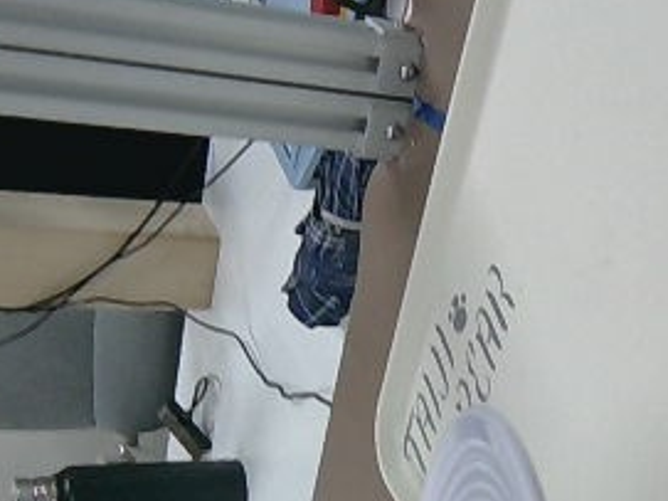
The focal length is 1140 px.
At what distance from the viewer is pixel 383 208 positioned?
642mm

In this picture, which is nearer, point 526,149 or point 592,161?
point 592,161

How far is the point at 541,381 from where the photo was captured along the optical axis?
1.587 feet

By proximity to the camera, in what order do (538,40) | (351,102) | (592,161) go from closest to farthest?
(592,161) → (538,40) → (351,102)

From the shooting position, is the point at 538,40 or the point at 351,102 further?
the point at 351,102

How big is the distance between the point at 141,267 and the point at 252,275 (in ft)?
0.541

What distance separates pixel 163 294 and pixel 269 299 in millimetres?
223

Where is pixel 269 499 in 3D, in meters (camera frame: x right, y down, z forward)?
(-0.065, 0.248, 1.138)

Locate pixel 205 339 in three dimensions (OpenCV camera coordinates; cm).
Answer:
(-14.9, 10.5, 136.6)

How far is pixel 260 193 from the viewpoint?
3.916 ft

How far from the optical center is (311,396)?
1.043 m

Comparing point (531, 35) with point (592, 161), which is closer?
point (592, 161)

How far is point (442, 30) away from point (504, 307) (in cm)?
15.5

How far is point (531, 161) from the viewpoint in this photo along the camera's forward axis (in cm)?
50.0

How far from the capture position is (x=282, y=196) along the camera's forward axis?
3.706ft

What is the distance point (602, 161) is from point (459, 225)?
0.389ft

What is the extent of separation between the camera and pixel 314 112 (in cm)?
59.9

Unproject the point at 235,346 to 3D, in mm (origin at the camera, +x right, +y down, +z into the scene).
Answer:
(-106, 105, 1262)

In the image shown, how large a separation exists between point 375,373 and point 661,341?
0.861 feet

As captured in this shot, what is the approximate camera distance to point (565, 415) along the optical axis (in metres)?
0.464

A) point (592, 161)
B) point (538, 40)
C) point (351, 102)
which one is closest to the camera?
point (592, 161)

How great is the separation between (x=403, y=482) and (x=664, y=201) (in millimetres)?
249

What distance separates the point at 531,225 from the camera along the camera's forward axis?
497 millimetres
